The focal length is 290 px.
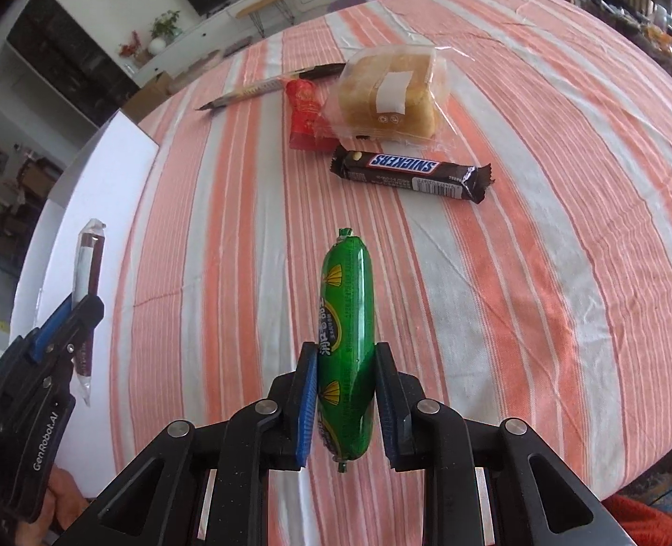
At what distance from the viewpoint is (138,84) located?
1.94 metres

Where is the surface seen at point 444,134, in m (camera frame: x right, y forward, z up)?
(0.082, 0.192, 0.106)

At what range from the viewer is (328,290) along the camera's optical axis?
114mm

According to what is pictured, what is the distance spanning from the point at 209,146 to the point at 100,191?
15.2 centimetres

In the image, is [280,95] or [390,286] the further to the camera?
[280,95]

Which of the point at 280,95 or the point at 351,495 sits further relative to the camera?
the point at 280,95

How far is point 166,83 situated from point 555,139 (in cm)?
298.2

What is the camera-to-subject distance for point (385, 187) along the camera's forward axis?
0.19m

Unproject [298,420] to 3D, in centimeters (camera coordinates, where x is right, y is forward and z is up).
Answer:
(-1.0, 7.3, -4.1)

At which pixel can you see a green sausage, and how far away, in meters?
[346, 313], 0.108 meters

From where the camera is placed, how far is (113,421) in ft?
0.69

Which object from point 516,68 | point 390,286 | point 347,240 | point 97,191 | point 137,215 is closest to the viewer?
point 347,240

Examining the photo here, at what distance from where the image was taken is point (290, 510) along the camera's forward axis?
133mm

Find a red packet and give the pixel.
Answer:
(305, 113)

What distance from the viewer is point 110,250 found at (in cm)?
26.9

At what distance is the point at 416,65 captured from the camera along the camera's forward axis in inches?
6.39

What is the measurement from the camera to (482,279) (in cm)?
14.9

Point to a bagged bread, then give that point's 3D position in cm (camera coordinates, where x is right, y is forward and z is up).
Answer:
(389, 94), at (3.4, 16.2, 11.7)

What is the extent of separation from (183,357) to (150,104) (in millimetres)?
2868

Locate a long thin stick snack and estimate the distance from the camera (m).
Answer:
(271, 88), 0.296 m

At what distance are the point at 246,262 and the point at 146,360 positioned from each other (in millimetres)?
138
